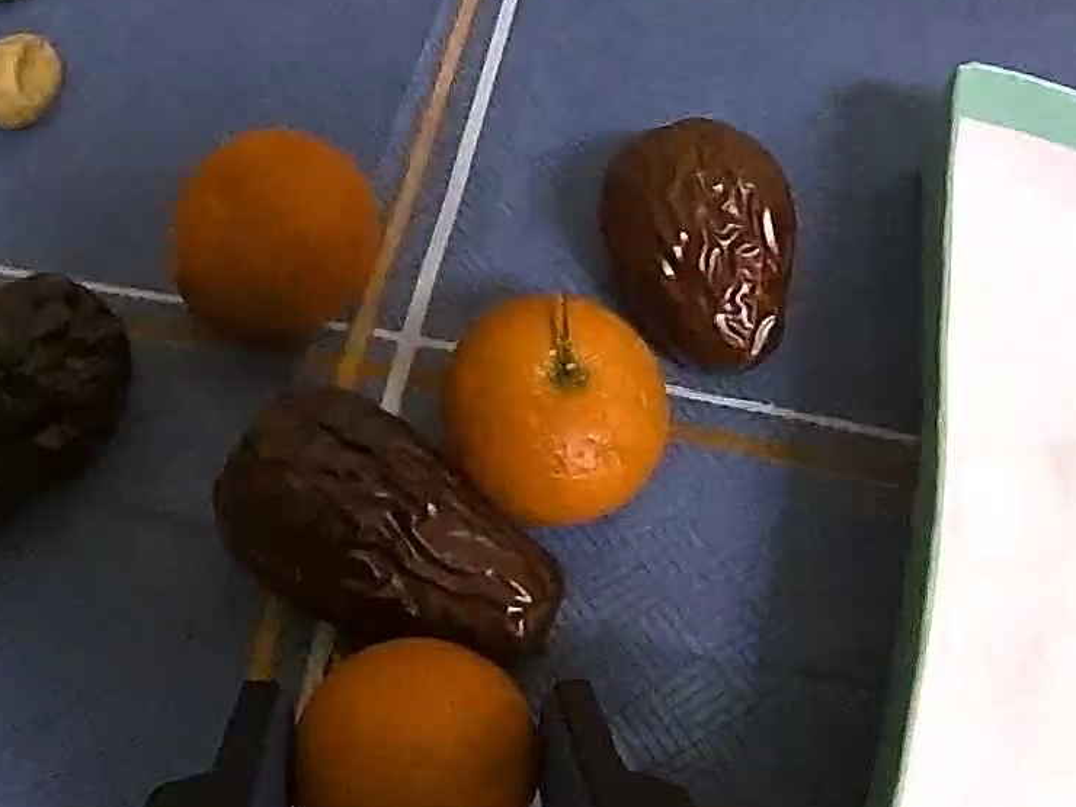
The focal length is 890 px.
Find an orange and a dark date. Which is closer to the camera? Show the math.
Orange: pixel (415, 768), depth ≈ 10.1 cm
Dark date: pixel (383, 528), depth ≈ 12.2 cm
Compare the depths: 10.1 < 12.2
Closer to the camera: orange
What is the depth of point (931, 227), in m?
0.14
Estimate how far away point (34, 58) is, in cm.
19.5
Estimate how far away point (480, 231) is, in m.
0.17
